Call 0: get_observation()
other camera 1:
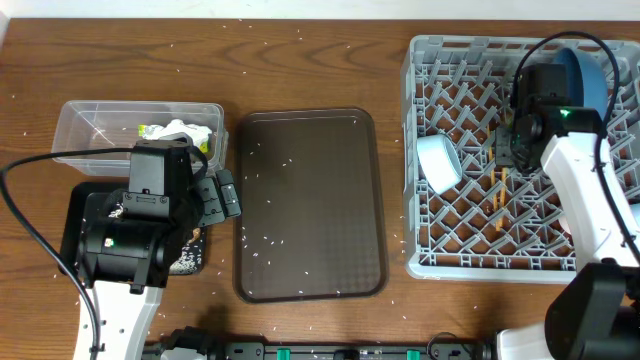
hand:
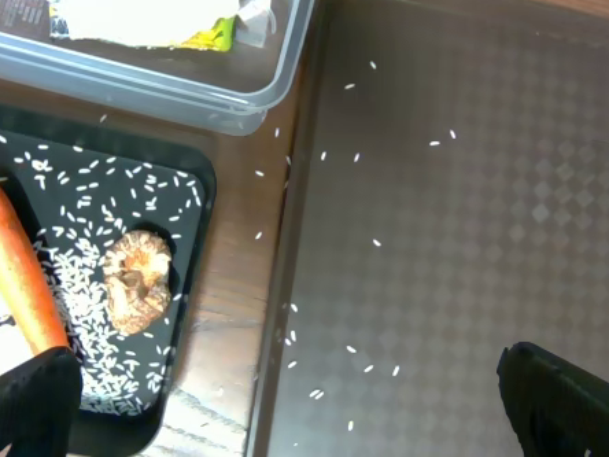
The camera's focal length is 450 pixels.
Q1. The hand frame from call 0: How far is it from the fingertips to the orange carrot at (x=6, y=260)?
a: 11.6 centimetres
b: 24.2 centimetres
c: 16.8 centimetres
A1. b: 24.2 centimetres

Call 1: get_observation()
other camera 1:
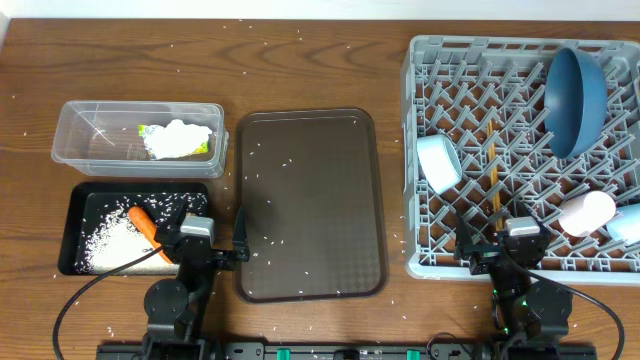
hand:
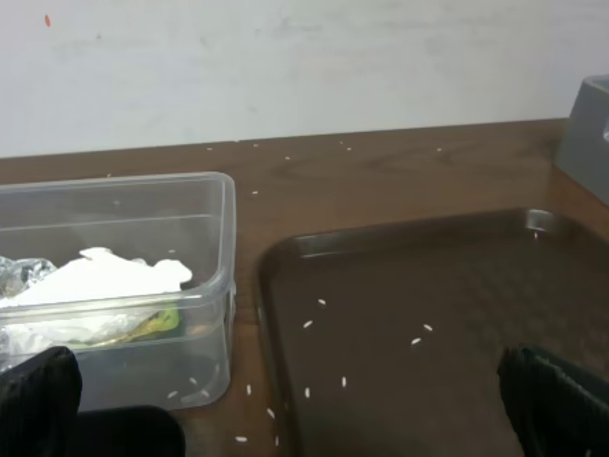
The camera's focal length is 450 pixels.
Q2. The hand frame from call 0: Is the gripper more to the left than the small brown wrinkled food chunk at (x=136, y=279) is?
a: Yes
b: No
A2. b: No

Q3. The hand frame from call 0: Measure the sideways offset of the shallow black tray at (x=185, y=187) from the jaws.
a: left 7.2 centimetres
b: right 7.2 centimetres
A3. a: left 7.2 centimetres

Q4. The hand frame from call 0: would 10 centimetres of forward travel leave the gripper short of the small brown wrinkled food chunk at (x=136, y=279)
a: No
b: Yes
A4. b: Yes

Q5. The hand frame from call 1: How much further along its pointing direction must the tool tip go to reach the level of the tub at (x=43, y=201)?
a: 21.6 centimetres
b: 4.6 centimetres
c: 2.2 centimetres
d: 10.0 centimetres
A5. a: 21.6 centimetres

